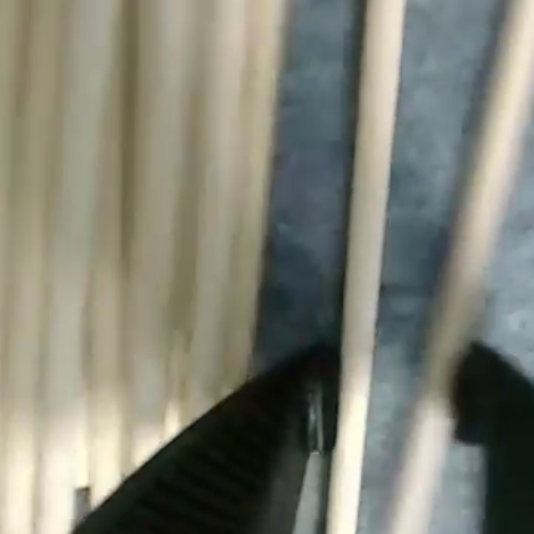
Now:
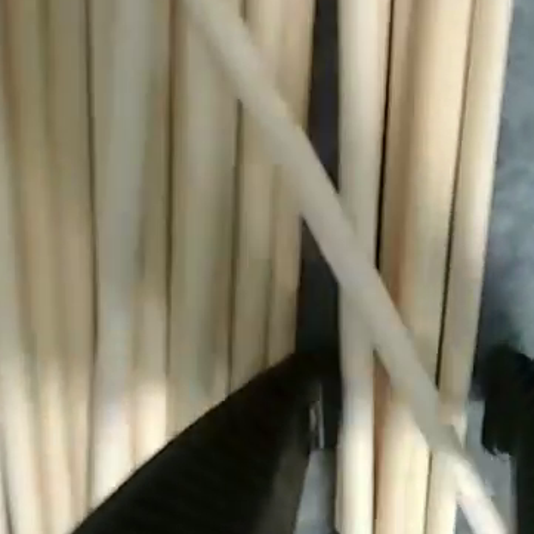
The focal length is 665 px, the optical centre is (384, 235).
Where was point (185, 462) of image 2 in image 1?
on the gripper
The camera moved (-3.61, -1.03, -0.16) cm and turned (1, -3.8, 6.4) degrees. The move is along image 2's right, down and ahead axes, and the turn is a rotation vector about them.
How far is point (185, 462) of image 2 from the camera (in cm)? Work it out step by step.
Match in image 1: it moves with the camera, so can't triangulate
Estimated depth ≈ 9.2 cm
